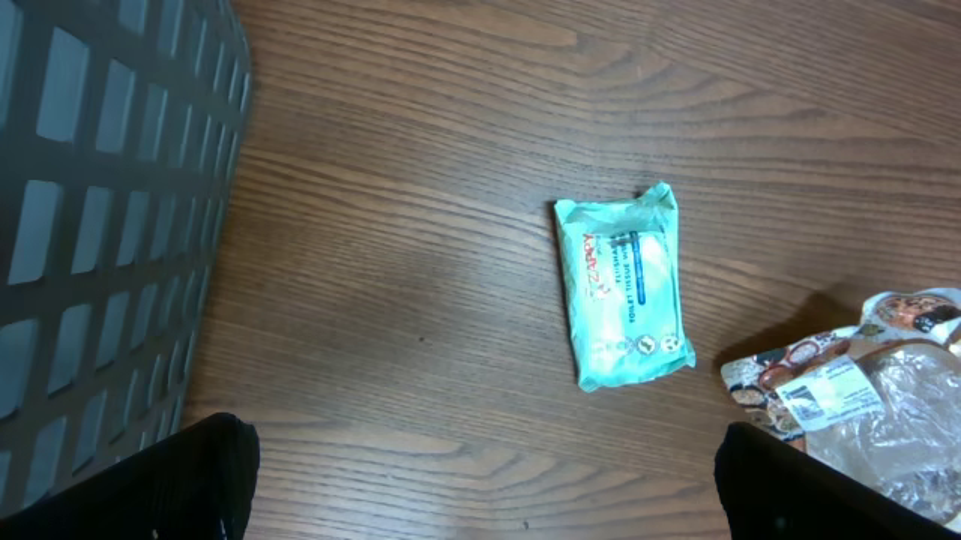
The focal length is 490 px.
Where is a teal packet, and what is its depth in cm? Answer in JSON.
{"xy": [623, 285], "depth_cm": 30.8}
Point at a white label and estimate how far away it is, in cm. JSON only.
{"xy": [826, 393], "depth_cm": 31.1}
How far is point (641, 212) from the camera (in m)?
0.32
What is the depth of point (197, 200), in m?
0.24
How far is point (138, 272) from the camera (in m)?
0.18
